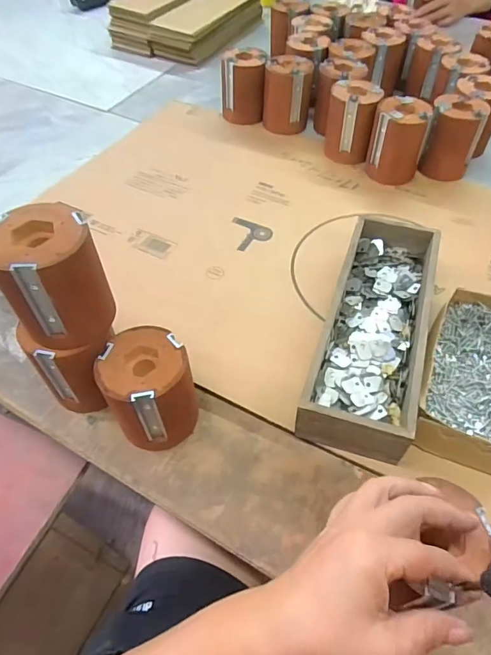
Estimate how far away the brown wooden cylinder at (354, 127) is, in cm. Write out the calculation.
Edge pixels: (359, 80), (345, 164)
Actual size: about 13.6 cm
Size in the image = sqrt((359 - 345)^2 + (164 - 80)^2) = 85 px
Focal length: about 440 px
Distance = focal length * actual size / size in the image = 440 * 13.6 / 85 = 70.4 cm
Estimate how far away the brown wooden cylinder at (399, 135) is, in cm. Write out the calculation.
Edge pixels: (408, 96), (386, 185)
Actual size: about 13.8 cm
Size in the image = sqrt((408 - 386)^2 + (185 - 96)^2) = 92 px
Distance = focal length * actual size / size in the image = 440 * 13.8 / 92 = 66.0 cm
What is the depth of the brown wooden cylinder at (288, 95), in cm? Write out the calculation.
Edge pixels: (291, 55), (283, 135)
Actual size: about 13.7 cm
Size in the image = sqrt((291 - 283)^2 + (135 - 55)^2) = 80 px
Distance = focal length * actual size / size in the image = 440 * 13.7 / 80 = 75.3 cm
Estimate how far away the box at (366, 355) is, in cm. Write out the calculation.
Edge pixels: (409, 227), (347, 452)
Actual size: about 25.5 cm
Size in the image = sqrt((409 - 347)^2 + (452 - 227)^2) = 233 px
Distance = focal length * actual size / size in the image = 440 * 25.5 / 233 = 48.2 cm
